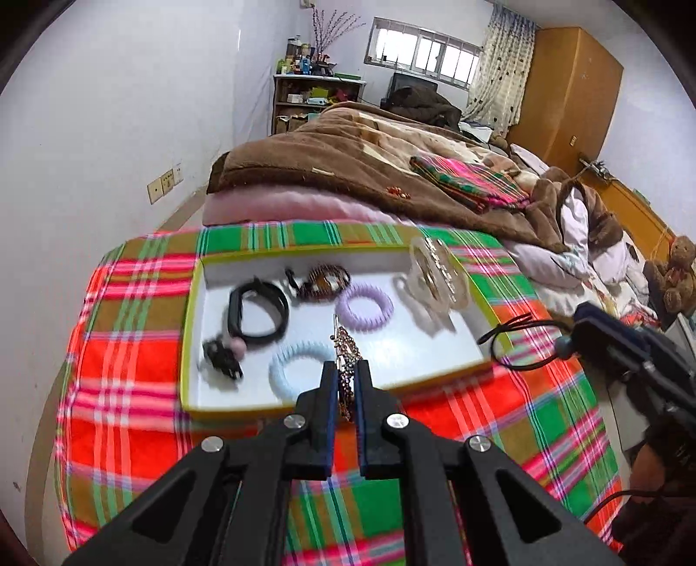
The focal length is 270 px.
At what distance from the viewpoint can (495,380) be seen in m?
0.224

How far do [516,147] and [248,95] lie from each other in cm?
193.5

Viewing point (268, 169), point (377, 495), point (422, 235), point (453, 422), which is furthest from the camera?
point (268, 169)

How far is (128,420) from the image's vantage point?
0.469ft

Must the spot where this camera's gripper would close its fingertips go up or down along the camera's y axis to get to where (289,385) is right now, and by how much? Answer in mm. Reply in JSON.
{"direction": "down", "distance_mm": 31}

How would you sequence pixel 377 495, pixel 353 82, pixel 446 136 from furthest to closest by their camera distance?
pixel 353 82
pixel 446 136
pixel 377 495

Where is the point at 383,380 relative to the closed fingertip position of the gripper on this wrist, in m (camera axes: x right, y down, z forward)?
(0.033, 0.031, 0.081)

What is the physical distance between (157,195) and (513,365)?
4.193ft

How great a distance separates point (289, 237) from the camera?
1.035 feet

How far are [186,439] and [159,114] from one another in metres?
1.181

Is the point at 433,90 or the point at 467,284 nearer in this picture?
the point at 467,284

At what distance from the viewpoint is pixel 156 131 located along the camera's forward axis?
0.718m

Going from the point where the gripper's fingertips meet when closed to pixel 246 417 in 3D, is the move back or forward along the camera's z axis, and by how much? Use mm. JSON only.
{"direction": "forward", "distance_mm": 36}

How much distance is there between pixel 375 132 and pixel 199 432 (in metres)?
0.900

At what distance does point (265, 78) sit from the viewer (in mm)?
1437

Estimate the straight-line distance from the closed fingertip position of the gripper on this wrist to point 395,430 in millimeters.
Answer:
59

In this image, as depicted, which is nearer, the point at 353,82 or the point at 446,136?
the point at 446,136

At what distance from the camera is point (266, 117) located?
171.9cm

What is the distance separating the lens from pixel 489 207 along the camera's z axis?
1.961ft

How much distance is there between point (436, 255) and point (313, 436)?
224mm

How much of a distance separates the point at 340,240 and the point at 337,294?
3.73 inches

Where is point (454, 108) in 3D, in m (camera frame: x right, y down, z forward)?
(0.996, -1.713, 1.790)

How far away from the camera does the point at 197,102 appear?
889 mm

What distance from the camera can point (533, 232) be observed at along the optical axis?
57.0 centimetres

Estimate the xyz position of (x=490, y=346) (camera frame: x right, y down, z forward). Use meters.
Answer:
(0.147, 0.047, 0.236)

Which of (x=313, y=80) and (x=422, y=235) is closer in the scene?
(x=422, y=235)

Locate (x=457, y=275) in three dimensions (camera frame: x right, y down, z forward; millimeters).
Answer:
(113, -24, 248)
